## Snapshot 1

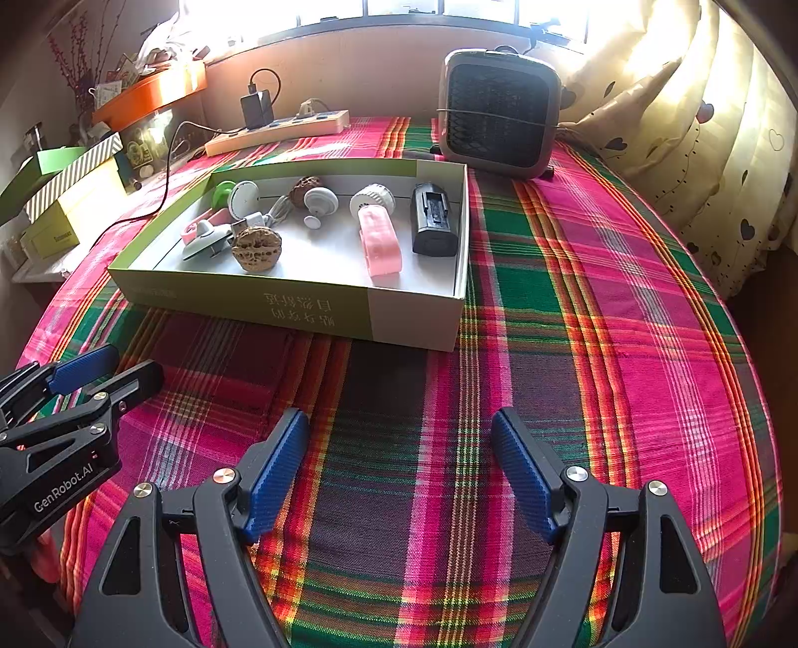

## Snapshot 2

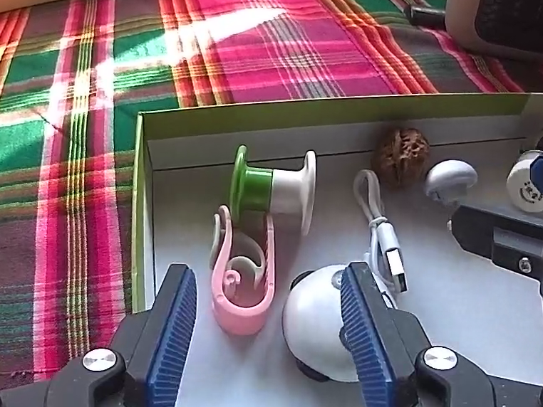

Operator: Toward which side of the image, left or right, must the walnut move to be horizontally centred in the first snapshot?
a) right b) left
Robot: a)
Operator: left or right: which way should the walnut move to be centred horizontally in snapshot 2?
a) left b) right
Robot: a)
